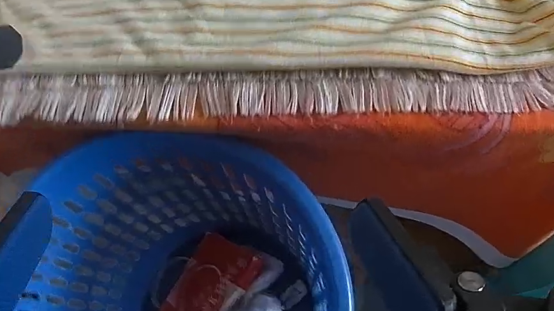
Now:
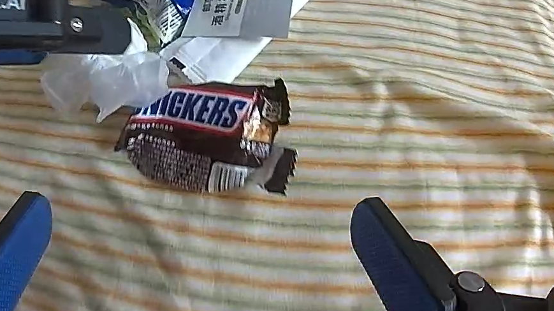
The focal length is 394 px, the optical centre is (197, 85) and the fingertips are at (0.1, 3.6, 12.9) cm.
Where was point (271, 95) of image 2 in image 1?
out of view
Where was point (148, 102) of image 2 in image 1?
out of view
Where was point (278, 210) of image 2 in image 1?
out of view
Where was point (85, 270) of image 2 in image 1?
[131, 22]
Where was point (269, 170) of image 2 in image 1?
out of view
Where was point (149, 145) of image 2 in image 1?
out of view
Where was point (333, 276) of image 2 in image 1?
out of view
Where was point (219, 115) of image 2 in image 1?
out of view
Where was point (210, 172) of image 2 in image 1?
out of view
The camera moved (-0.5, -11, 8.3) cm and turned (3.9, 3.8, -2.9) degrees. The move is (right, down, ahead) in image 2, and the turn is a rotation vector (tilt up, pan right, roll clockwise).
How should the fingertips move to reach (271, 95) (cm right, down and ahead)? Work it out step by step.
Match in image 1: out of view, so can't triangulate
Depth ≈ 17.0 cm
Right of the camera = (x - centre x) × depth / focal length = (271 - 197) × 17.0 / 394 = 3.2 cm
Down from the camera = (y - centre y) × depth / focal length = (95 - 85) × 17.0 / 394 = 0.4 cm
Offset = (right, down, depth) - fingertips = (3.2, 0.4, 17.0) - (0.1, 3.6, 12.9) = (3.1, -3.2, 4.1) cm
Between the fingers? no
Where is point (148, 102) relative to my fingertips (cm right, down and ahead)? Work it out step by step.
Match in image 1: out of view, so can't triangulate
Depth ≈ 16.9 cm
Right of the camera = (x - centre x) × depth / focal length = (148 - 197) × 16.9 / 394 = -2.1 cm
Down from the camera = (y - centre y) × depth / focal length = (102 - 85) × 16.9 / 394 = 0.7 cm
Offset = (right, down, depth) - fingertips = (-2.1, 0.7, 16.9) - (0.1, 3.6, 12.9) = (-2.2, -2.9, 4.0) cm
Between the fingers? no
